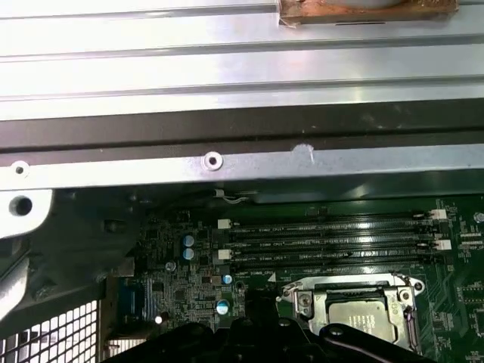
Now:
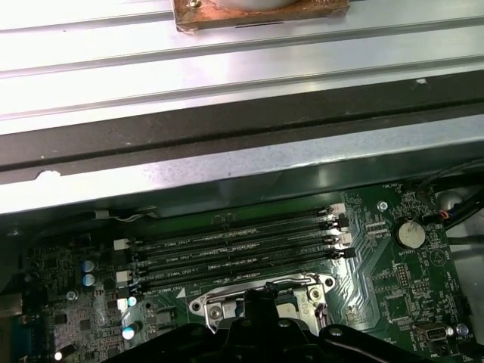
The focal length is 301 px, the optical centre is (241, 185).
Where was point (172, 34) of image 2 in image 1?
[274, 27]
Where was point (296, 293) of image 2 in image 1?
[386, 292]
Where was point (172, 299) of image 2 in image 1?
[263, 283]
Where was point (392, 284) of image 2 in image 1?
[482, 297]
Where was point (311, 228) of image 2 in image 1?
[404, 231]
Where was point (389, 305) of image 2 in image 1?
[479, 318]
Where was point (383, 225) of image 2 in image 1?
[478, 237]
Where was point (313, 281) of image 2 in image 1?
[403, 283]
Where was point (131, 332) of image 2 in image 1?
[225, 308]
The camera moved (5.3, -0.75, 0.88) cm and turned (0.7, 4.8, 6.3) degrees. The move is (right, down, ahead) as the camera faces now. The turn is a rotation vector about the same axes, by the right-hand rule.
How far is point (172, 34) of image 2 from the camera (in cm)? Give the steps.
In image 1: (274, 27)
Lens distortion: small
Corrected for the turn = (274, 27) rotated by (-0.7, -4.8, -6.3) degrees = (231, 31)
Disparity in x = 231 - 172 = 59 px
Pixels from centre = 231 - 241 = -10 px
Depth = (focal length × move right - pixels from centre × move ahead) / disparity = (301 × 5.3 - (-10) × 0.88) / 59 = (1595.3 - (-8.8)) / 59 = 1604.1 / 59 = 27.2 cm
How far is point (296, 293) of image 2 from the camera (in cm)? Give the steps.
In image 1: (386, 292)
Lens distortion: small
Corrected for the turn = (386, 292) rotated by (-0.7, -4.8, -6.3) degrees = (367, 277)
Disparity in x = 367 - 296 = 71 px
Pixels from centre = 367 - 241 = 126 px
Depth = (focal length × move right - pixels from centre × move ahead) / disparity = (301 × 5.3 - 126 × 0.88) / 71 = (1595.3 - 110.88) / 71 = 1484.42 / 71 = 20.9 cm
